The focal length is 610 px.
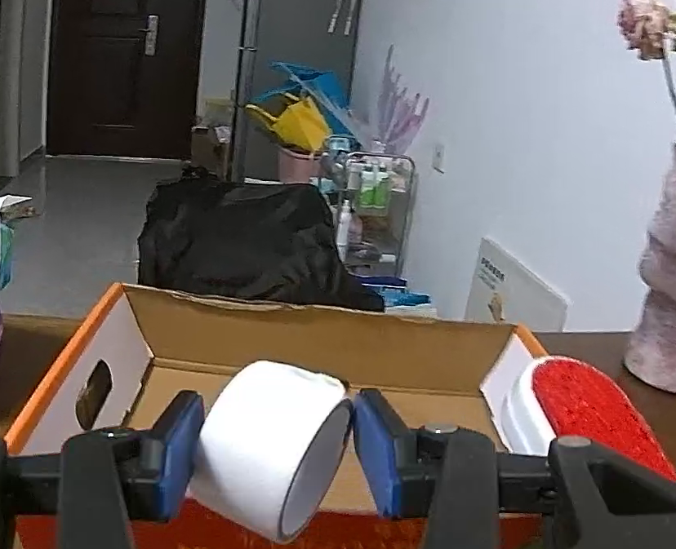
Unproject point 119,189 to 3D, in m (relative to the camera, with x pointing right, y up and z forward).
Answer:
(-1.366, 0.532, 3.642)

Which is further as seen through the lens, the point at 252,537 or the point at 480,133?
the point at 480,133

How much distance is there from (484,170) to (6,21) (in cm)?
325.4

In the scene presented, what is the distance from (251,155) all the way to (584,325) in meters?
2.164

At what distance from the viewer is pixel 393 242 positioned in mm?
2098

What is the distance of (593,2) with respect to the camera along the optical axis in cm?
108.9

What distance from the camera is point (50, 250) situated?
101.73 inches

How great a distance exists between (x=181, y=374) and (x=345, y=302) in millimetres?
959

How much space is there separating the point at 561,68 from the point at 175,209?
0.966m

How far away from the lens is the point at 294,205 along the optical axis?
155.7 cm

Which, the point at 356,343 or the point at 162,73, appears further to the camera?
the point at 162,73

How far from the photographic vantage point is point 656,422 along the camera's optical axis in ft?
1.622

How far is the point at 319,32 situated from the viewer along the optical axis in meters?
2.819

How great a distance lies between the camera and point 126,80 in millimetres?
4240

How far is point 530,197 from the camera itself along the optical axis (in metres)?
1.359

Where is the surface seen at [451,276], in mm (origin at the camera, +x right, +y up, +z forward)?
(331, -8, 1759)

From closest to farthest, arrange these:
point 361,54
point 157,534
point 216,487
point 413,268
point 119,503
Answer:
1. point 119,503
2. point 216,487
3. point 157,534
4. point 413,268
5. point 361,54

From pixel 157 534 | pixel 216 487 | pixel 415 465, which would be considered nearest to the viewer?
pixel 415 465

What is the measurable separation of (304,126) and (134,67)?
2390 millimetres

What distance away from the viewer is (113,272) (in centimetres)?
246.2

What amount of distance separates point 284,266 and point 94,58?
3.469 m

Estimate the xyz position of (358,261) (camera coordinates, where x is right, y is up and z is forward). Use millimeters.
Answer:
(69, 45, 2098)

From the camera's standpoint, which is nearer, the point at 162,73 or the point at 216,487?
the point at 216,487
